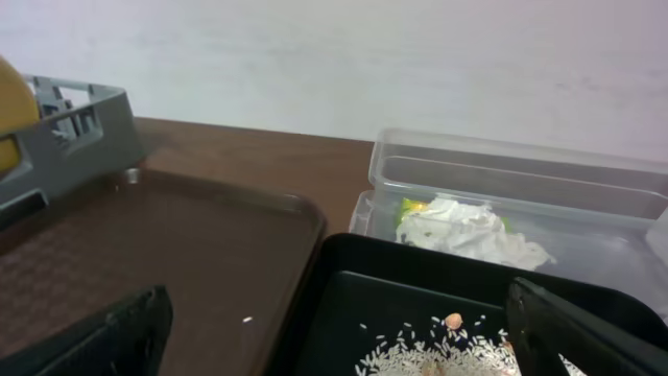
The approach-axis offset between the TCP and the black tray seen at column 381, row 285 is 18.3 cm.
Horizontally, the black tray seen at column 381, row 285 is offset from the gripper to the right.
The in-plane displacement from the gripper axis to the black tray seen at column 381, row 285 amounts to 4.7 cm right and 14.9 cm down.
